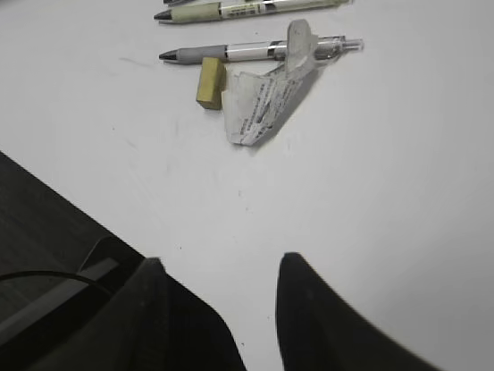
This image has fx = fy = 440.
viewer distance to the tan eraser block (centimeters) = 29.8
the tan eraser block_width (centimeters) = 1.8
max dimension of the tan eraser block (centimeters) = 3.4
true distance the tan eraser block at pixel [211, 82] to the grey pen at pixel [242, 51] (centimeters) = 3.6
